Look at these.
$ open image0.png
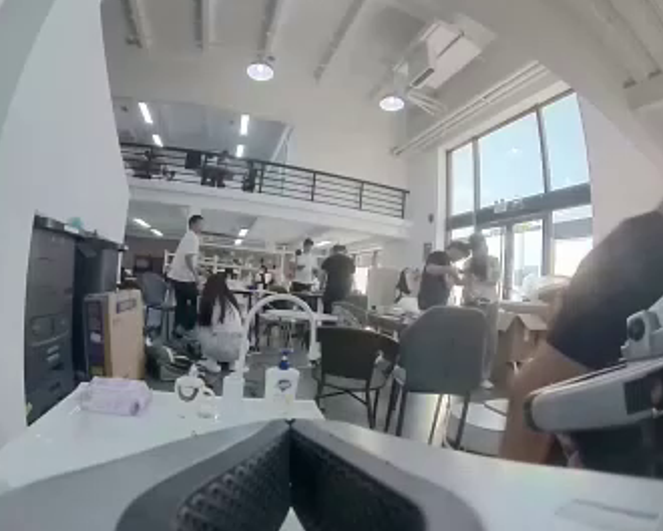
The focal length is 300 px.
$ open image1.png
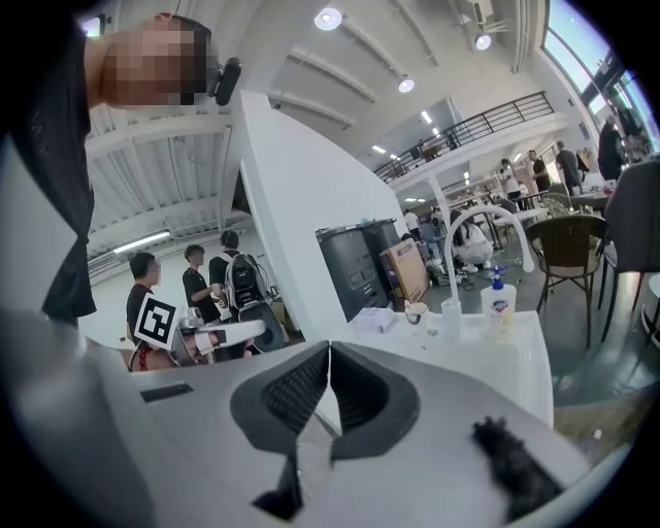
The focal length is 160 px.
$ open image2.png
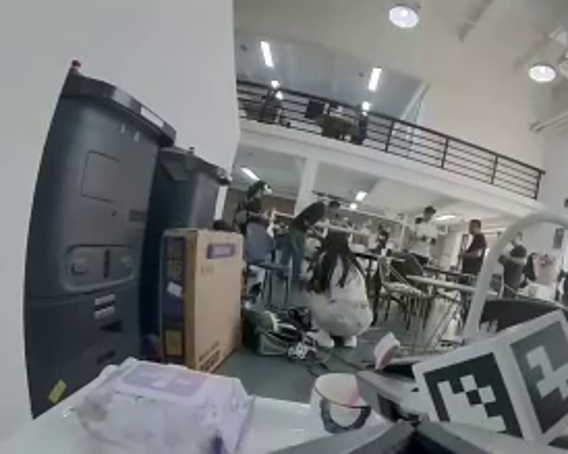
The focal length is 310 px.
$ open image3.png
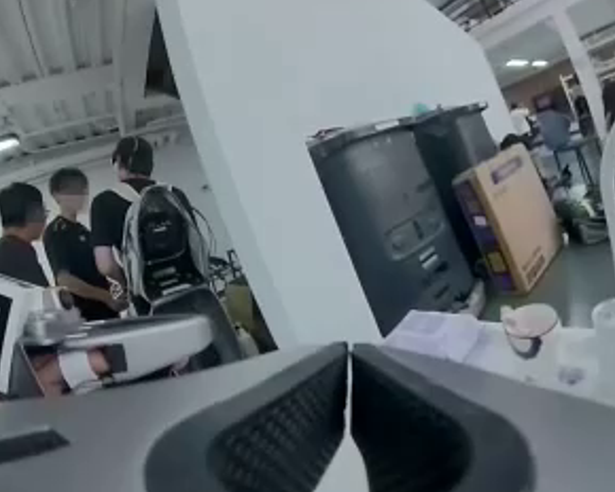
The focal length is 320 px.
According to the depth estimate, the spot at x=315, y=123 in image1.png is 15.3 ft from the camera.
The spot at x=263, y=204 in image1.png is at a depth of 2.7 ft.
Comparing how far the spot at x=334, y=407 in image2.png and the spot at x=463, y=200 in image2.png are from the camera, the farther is the spot at x=463, y=200 in image2.png.
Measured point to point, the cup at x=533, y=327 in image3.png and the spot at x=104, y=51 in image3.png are 10.5 ft apart.
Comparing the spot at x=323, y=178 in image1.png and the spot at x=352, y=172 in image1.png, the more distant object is the spot at x=352, y=172 in image1.png.
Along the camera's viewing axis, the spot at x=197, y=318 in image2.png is 4.6 ft out.
